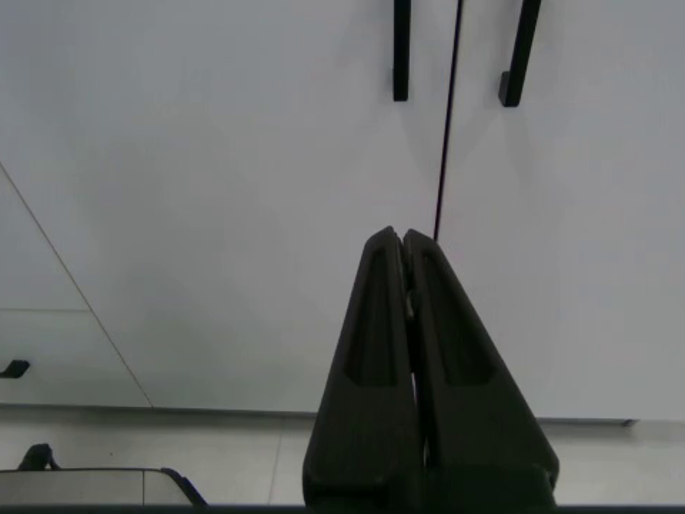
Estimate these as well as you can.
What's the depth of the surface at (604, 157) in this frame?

34.3cm

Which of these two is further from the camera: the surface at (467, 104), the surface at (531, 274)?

The surface at (531, 274)

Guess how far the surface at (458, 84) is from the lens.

31.7cm

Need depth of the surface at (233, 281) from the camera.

47.5cm

